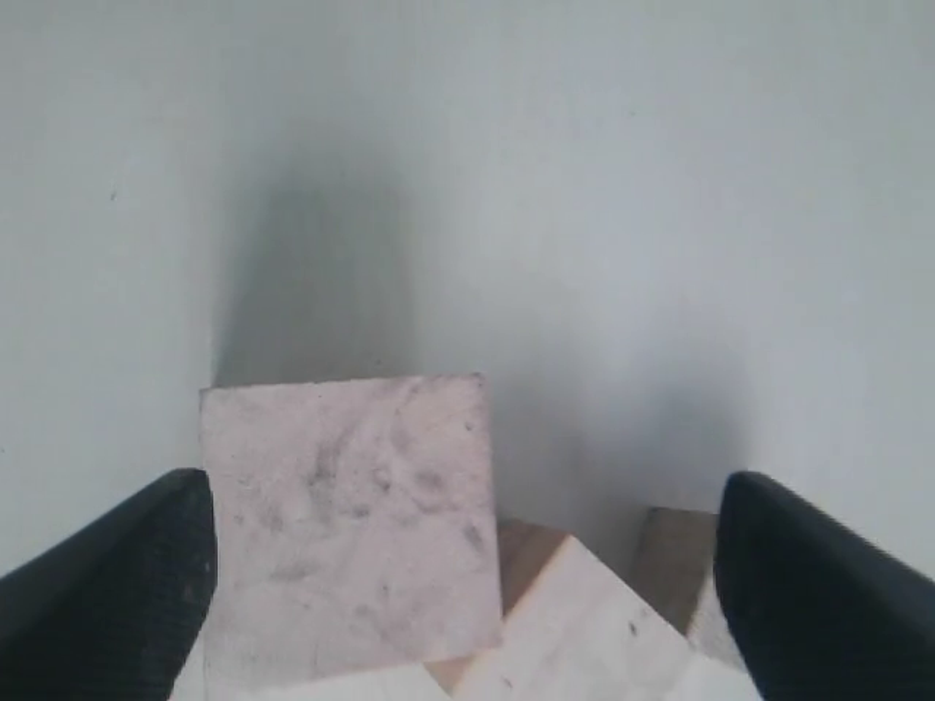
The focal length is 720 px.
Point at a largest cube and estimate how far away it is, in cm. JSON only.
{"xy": [348, 519], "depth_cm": 18.9}
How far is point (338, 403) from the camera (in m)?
0.19
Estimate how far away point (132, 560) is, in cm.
9.2
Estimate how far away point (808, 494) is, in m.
0.32
